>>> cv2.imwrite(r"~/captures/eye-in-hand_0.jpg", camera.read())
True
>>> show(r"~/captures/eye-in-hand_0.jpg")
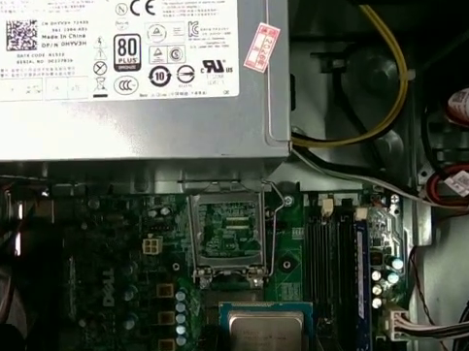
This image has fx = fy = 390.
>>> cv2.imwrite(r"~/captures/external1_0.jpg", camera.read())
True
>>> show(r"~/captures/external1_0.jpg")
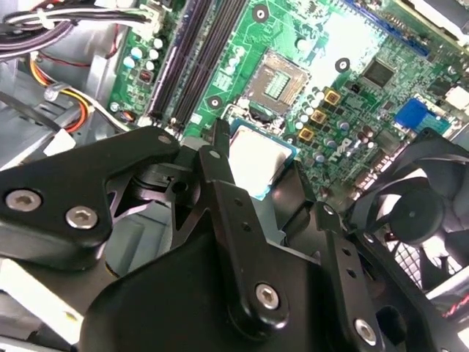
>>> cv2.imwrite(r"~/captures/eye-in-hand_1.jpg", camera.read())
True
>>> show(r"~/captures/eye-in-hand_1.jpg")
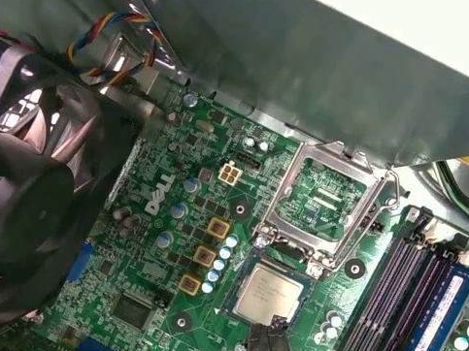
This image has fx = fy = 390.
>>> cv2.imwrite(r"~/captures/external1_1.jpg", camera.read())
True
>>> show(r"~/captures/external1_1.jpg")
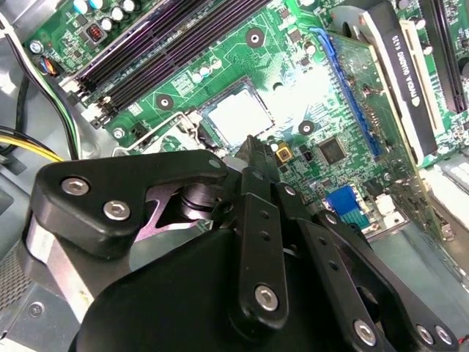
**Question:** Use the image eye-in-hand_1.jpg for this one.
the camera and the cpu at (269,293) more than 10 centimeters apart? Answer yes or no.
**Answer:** Yes

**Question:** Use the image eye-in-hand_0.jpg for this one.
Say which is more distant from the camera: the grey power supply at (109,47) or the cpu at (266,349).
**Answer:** cpu

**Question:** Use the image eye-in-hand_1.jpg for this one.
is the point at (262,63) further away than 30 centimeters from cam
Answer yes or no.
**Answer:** No

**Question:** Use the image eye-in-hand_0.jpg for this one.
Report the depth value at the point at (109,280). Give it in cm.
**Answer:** 26.1

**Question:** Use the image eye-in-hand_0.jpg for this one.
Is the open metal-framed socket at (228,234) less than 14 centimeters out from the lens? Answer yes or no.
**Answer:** No

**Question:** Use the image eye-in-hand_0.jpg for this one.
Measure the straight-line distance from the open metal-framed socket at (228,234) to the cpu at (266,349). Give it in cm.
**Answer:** 11.8

